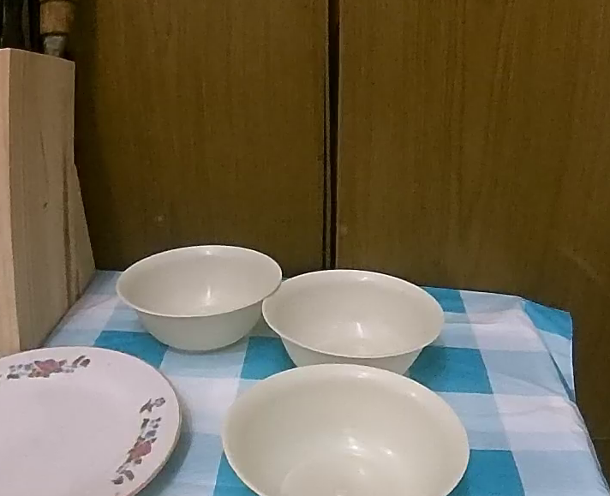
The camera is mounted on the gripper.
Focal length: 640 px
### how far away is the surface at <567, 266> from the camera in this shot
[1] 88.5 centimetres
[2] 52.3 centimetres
[2]

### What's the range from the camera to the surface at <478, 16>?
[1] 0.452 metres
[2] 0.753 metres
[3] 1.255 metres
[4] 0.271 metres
[1]

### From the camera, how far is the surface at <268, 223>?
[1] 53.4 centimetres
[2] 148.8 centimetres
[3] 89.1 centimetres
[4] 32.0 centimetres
[1]

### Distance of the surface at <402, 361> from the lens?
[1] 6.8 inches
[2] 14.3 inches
[2]

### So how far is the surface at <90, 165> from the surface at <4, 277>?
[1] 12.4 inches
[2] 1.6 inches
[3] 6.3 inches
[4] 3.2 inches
[3]

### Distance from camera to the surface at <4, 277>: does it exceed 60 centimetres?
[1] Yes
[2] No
[2]

